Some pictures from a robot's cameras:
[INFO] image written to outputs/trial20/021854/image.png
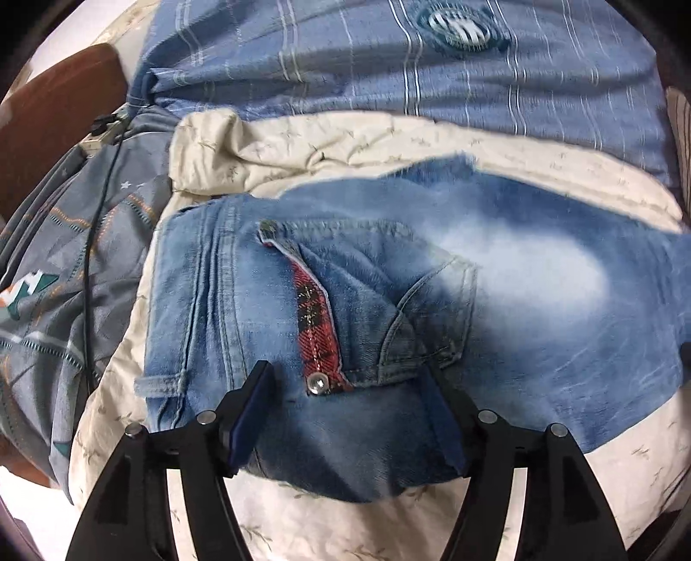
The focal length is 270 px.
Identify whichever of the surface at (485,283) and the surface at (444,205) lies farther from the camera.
The surface at (444,205).

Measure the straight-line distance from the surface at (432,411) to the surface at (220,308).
Approximately 4.6 inches.

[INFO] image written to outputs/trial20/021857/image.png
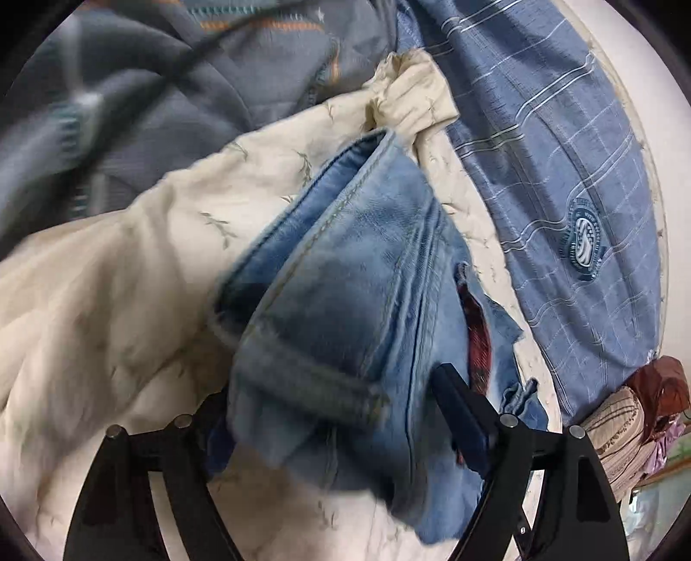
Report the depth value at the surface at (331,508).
Approximately 4.3 inches.

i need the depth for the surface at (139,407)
Approximately 2.9 inches.

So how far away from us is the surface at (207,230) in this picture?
Approximately 4.0 inches.

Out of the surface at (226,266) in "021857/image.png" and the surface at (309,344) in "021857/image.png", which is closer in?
The surface at (309,344) in "021857/image.png".

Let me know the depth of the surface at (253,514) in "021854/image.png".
Approximately 4.3 inches.

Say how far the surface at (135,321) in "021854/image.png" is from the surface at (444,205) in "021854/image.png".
Approximately 10.8 inches.

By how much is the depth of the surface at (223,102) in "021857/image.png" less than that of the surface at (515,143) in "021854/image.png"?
6.1 inches.

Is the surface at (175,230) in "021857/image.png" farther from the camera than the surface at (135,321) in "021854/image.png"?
Nope.

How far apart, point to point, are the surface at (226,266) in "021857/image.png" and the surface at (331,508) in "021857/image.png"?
Approximately 5.3 inches.

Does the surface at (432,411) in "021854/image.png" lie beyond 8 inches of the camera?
Nope.

